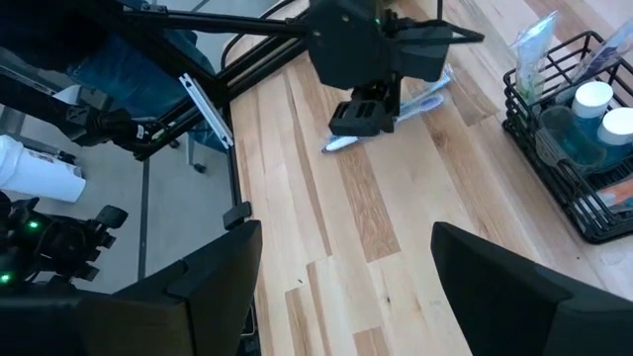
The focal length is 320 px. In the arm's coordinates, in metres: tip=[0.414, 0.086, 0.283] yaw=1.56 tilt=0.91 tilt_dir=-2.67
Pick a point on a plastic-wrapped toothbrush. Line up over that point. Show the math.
Plastic-wrapped toothbrush: at (425, 100)
Where the gripper would land: (466, 293)
Offset right in the picture ≈ -0.008 m
Offset up in the picture ≈ 0.246 m
Picture right, in the arm's axes = (cos(yaw), sin(yaw)) = (cos(1.56), sin(1.56)) = (0.011, 1.000)
Picture up, in the arm's axes = (-sin(yaw), cos(yaw)) = (-1.000, 0.011)
Move = offset right * picture right + offset up * picture up = -0.008 * (0.011, 1.000) + 0.246 * (-1.000, 0.011) = (-0.246, -0.005) m
New position = tip + move = (0.414, 0.086) + (-0.246, -0.005) = (0.168, 0.081) m
Distance to move = sqrt((-0.246)^2 + (-0.005)^2) = 0.246 m
Already lined up (within 0.02 m)? 0.246 >= 0.02, so no
